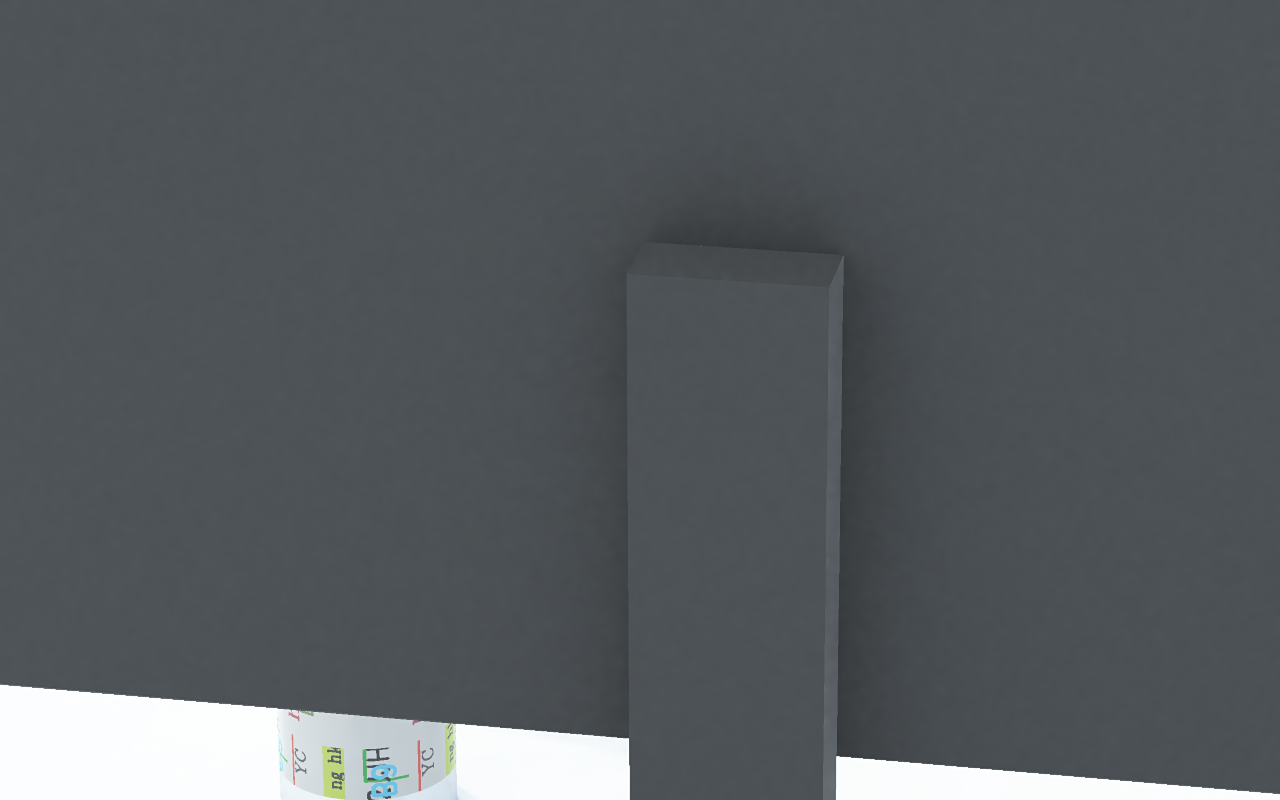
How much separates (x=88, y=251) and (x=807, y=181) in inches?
8.15

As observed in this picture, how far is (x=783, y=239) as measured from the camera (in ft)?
4.015

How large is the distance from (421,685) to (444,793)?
0.735 ft

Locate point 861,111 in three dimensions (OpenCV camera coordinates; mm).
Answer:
(59, -77, 1205)

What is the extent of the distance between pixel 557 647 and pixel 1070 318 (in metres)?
0.181

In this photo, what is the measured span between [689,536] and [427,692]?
109 mm

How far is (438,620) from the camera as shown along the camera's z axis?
1288 millimetres

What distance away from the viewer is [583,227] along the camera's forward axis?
48.57 inches

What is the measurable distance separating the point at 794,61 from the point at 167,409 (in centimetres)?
21.3

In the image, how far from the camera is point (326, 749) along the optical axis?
1.494m

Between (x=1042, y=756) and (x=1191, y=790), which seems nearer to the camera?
(x=1042, y=756)

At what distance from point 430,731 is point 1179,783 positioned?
1.066 feet

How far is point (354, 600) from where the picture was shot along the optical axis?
1.291m

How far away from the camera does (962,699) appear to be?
1.265m

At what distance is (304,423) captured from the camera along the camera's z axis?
1.273 m

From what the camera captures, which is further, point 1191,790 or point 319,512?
point 1191,790

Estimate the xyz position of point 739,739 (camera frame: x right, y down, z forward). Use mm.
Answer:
(28, 94, 1254)

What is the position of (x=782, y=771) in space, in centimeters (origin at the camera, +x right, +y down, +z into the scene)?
(4.0, 10.4, 125.5)

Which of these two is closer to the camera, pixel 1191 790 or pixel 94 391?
pixel 94 391

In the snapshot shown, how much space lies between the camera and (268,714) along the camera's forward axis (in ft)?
5.224

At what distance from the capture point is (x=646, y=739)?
126.0 centimetres
